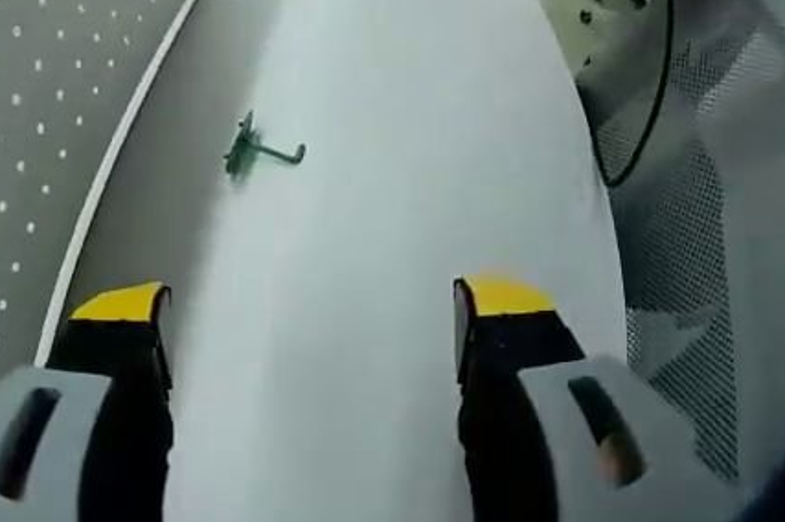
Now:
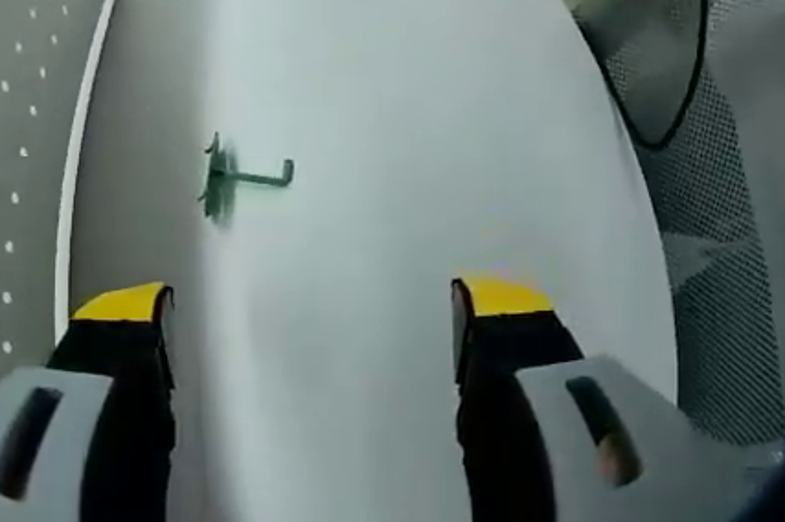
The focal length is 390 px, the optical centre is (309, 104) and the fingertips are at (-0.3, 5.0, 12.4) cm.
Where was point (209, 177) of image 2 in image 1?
[236, 142]
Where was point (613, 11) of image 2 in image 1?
[610, 79]
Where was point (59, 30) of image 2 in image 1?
[134, 29]
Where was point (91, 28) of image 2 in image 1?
[165, 25]
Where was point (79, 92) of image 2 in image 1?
[135, 93]
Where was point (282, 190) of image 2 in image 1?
[293, 167]
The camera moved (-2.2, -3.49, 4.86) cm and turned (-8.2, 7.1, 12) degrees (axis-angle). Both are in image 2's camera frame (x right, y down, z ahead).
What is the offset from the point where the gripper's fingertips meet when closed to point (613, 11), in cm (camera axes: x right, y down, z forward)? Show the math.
Match in image 1: (610, 79)
Lens distortion: too large to triangulate
Depth ≈ 21.0 cm
Right of the camera ≈ 21.7 cm
Down from the camera ≈ -6.6 cm
From the fingertips = (right, down, depth) - fingertips = (21.7, -6.6, 21.0) - (-0.3, 5.0, 12.4) = (22.0, -11.6, 8.6) cm
If I closed now, would that point be between the fingertips? no
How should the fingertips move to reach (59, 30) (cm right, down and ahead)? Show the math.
Match in image 1: (134, 29)
Lens distortion: too large to triangulate
Depth ≈ 21.3 cm
Right of the camera ≈ -16.3 cm
Down from the camera ≈ -4.8 cm
From the fingertips = (right, down, depth) - fingertips = (-16.3, -4.8, 21.3) - (-0.3, 5.0, 12.4) = (-16.0, -9.8, 8.9) cm
If I closed now, would that point be between the fingertips? no
